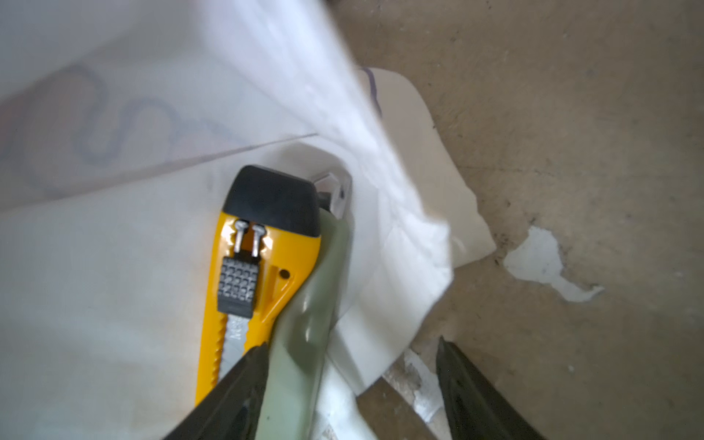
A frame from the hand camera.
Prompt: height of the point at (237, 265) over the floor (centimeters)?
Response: 4.5

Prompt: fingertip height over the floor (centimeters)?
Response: 2.4

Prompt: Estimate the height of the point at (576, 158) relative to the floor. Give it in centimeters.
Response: 0.0

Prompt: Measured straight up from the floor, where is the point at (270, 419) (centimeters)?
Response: 2.6

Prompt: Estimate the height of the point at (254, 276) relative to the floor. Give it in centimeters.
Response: 4.2

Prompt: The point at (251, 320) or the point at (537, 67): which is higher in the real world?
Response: point at (251, 320)

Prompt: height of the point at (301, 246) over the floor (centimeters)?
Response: 3.5

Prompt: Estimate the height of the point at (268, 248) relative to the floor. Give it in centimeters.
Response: 4.1

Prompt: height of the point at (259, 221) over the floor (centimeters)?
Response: 4.3

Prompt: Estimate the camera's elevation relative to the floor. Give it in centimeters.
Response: 11.8

